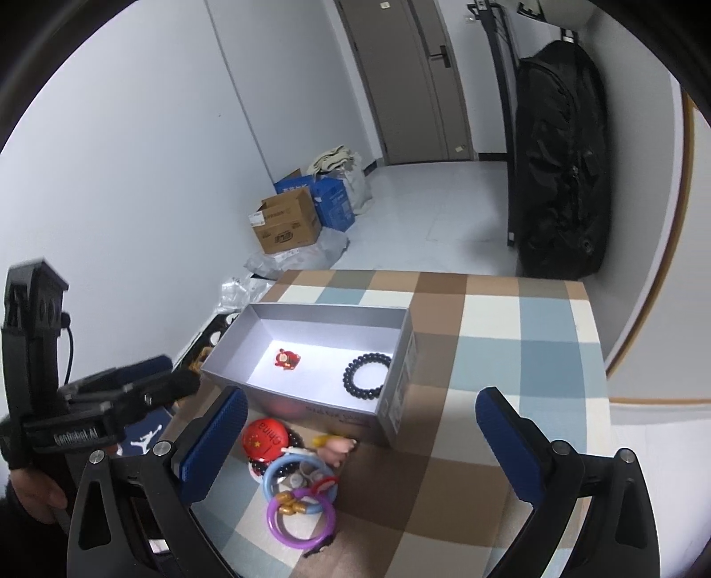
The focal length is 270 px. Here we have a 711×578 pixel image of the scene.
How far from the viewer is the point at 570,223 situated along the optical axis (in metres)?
0.322

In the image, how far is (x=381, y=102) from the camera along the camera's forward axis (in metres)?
1.920

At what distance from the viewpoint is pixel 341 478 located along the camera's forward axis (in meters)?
0.185

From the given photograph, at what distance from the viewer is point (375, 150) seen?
226.9 centimetres

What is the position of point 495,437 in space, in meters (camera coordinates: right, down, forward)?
(0.047, 0.046, 0.082)

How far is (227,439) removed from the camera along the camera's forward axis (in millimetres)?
81

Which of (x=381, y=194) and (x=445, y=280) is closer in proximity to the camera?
(x=445, y=280)

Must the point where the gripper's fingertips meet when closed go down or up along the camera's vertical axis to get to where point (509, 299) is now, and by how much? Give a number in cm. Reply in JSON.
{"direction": "up", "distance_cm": 4.6}

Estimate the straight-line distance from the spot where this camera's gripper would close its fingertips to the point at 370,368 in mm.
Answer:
130

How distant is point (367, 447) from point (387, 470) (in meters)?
0.027

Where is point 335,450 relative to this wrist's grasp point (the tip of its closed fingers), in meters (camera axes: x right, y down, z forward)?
(-0.022, 0.069, 0.055)

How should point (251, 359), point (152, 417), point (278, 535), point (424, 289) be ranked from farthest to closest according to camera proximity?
point (152, 417) > point (424, 289) > point (251, 359) > point (278, 535)

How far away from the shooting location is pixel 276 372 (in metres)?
0.285

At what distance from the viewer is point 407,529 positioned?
0.142m

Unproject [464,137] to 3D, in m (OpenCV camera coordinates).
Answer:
(0.868, -1.467, 1.895)

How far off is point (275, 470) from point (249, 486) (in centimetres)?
4.3

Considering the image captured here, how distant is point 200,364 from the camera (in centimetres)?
81.8

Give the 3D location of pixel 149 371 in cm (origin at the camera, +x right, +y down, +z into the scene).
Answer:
(-18.5, 5.4, 17.9)

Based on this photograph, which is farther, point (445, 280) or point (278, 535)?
point (445, 280)

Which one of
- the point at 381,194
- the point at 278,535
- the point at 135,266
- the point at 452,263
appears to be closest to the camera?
the point at 278,535

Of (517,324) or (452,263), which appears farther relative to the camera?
(452,263)

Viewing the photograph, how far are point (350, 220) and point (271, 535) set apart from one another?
1489mm

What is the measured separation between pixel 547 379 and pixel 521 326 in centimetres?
6.6

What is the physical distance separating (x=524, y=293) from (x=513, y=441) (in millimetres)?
251

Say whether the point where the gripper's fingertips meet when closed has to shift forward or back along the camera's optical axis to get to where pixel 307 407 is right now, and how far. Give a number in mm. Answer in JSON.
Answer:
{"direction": "forward", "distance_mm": 54}

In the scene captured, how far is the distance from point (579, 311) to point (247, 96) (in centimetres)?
153.7

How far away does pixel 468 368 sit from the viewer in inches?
9.04
